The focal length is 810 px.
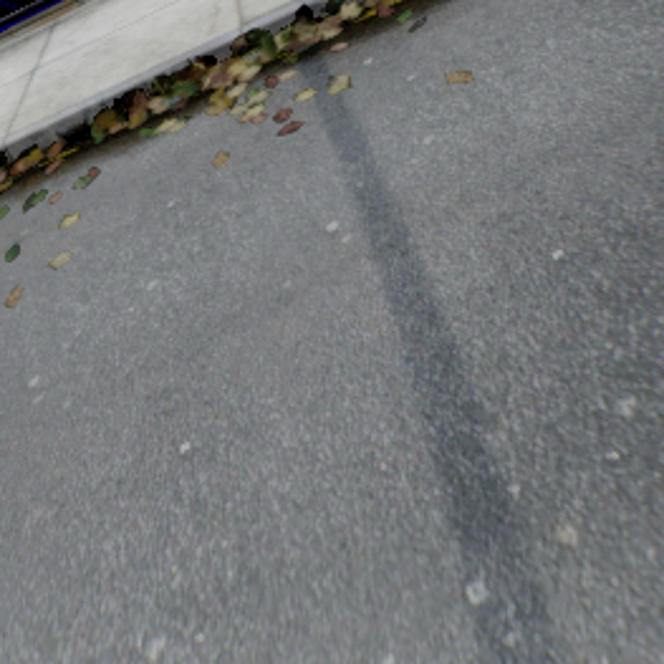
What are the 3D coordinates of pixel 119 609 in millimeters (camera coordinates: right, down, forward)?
(-634, 784, 2480)

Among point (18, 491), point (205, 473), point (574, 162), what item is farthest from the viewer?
point (574, 162)

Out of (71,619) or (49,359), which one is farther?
(49,359)

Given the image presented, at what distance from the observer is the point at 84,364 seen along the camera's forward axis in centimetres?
340

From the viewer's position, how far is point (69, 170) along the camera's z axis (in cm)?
500

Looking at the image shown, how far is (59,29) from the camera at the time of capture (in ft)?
23.5

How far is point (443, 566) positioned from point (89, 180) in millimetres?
3368

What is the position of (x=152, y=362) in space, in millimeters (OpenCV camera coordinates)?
(-730, 107, 3246)

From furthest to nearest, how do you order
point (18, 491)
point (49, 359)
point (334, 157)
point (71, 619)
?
point (334, 157)
point (49, 359)
point (18, 491)
point (71, 619)

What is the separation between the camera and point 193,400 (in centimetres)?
300

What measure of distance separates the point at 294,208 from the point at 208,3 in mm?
3032

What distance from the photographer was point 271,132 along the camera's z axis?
170 inches

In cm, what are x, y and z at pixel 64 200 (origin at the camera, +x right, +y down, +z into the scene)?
(-163, -80, 468)

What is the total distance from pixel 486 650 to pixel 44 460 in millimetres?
1738

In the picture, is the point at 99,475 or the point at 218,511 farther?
the point at 99,475

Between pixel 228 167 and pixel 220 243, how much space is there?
0.69 m

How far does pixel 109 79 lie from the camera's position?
17.8 feet

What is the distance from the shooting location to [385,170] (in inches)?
143

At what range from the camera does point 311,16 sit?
5056mm

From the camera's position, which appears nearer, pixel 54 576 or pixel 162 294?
pixel 54 576

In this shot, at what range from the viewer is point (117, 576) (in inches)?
101

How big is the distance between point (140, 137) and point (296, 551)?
333 cm

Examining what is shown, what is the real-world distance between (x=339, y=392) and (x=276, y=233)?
1.05m
